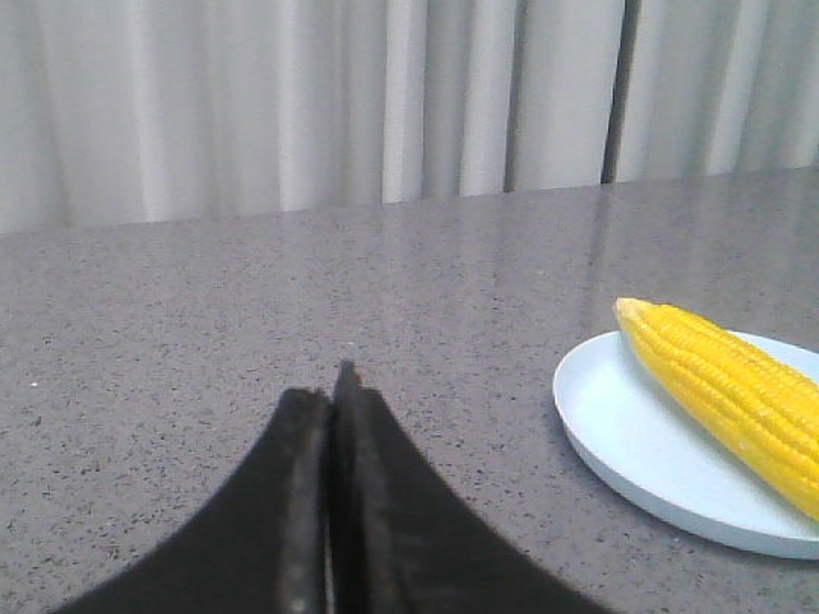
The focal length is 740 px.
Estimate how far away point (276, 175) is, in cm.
74.9
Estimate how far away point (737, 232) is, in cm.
67.4
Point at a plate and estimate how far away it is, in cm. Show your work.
Pixel: (628, 428)
Edge pixels: (562, 359), (764, 553)
Size in pixels = √((764 - 562)² + (553 - 359)²) = 280 px
Physical size ≈ 14.2 cm
Depth = focal length · physical size / size in pixels = 740 · 14.2 / 280 = 37.5 cm
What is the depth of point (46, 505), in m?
0.36
